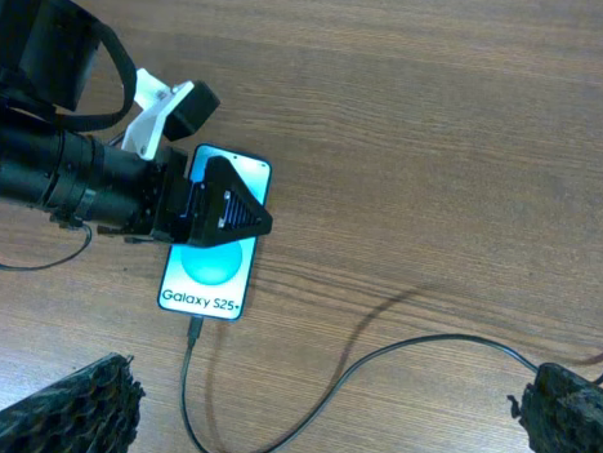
### How much greater is the camera distance to the point at (197, 354) than to the point at (246, 199) in inches? Number only.
2.6

### At what distance from the camera does the point at (260, 399) appear in inches? Number only.
15.0

### Find the depth of the point at (476, 262). Report lengths in inches. Number only.
15.0

